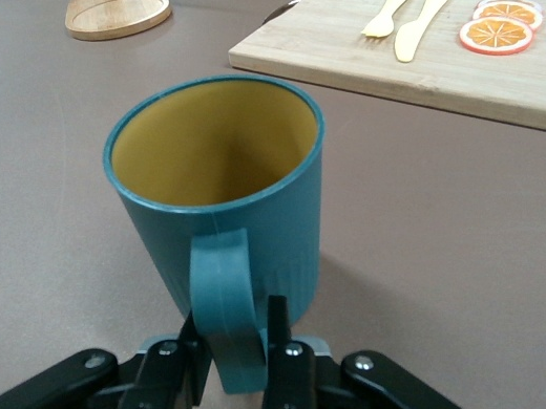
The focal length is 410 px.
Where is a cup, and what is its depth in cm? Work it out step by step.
Pixel: (213, 163)
Edges: (182, 84), (303, 311)
Size in the image = sqrt((303 - 182)^2 + (311 - 84)^2) = 257 px
Physical size: about 11.5 cm
Distance = focal length * physical size / size in the image = 410 * 11.5 / 257 = 18.3 cm
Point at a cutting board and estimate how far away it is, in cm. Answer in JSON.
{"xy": [542, 87], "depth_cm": 29.5}
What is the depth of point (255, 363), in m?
0.134
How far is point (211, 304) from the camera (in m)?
0.119
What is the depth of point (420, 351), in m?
0.178
